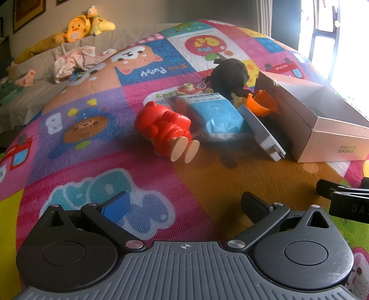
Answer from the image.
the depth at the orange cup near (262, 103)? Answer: 9.2 in, roughly.
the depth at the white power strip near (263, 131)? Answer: 6.8 in, roughly.
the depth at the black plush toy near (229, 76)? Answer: 11.8 in, roughly.
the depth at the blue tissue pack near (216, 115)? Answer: 7.6 in, roughly.
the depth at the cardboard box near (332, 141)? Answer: 6.6 in, roughly.
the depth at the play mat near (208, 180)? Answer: 6.8 in, roughly.
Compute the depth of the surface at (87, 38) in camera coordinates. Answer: The depth is 37.9 in.
